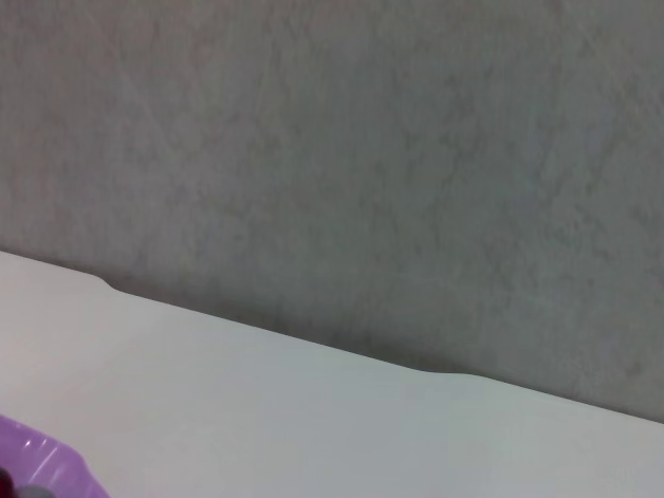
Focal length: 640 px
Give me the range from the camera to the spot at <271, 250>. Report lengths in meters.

0.620 meters

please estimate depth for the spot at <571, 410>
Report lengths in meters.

0.545 meters

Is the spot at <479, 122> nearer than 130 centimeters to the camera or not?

Yes

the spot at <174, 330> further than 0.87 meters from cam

No

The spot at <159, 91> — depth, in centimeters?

61.9 centimeters

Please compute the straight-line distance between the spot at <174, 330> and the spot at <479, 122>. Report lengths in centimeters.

32.9 centimeters

